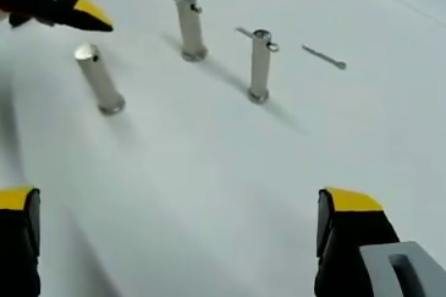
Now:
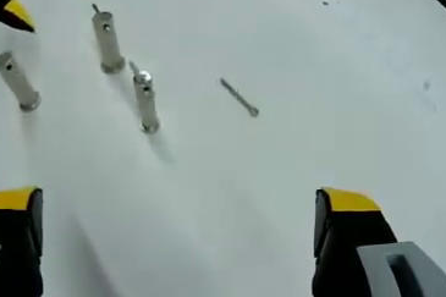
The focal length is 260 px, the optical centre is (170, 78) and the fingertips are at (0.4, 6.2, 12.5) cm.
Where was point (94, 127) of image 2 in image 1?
[201, 110]
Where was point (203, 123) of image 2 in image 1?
[305, 83]
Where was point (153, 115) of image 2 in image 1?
[263, 83]
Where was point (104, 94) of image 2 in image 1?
[197, 78]
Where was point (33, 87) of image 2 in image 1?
[115, 87]
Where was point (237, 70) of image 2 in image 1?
[310, 36]
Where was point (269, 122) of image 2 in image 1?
[354, 72]
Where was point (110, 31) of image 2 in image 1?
[197, 11]
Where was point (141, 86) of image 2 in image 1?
[262, 41]
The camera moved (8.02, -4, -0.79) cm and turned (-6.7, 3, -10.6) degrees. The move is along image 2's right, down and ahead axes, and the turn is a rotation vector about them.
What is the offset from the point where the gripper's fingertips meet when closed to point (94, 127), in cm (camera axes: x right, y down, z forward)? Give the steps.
Match in image 1: (201, 110)
Lens distortion: small
With the camera's turn undone = (201, 110) rotated by (6.7, -3, 10.6) degrees = (184, 83)
Parallax in x = 184 - 94 = 90 px
Pixels from centre = 184 - 170 = 14 px
Depth = (focal length * move right - pixels from centre * move ahead) / parallax = (260 * 8.02 - 14 * (-0.79)) / 90 = (2085.2 - (-11.06)) / 90 = 2096.26 / 90 = 23.3 cm
Right of the camera: about -7.1 cm
Down from the camera: about 4.6 cm
Offset = (right, down, depth) - fingertips = (-7.1, 4.6, 23.3) - (0.4, 6.2, 12.5) = (-7.5, -1.6, 10.8) cm
Between the fingers? no
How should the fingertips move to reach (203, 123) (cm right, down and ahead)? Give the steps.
Match in image 1: (305, 83)
Lens distortion: too large to triangulate
Estimated depth: about 22.8 cm
Right of the camera = (x - centre x) * depth / focal length = (203 - 170) * 22.8 / 260 = 2.9 cm
Down from the camera = (y - centre y) * depth / focal length = (123 - 78) * 22.8 / 260 = 3.9 cm
Offset = (right, down, depth) - fingertips = (2.9, 3.9, 22.8) - (0.4, 6.2, 12.5) = (2.5, -2.3, 10.3) cm
Between the fingers? no
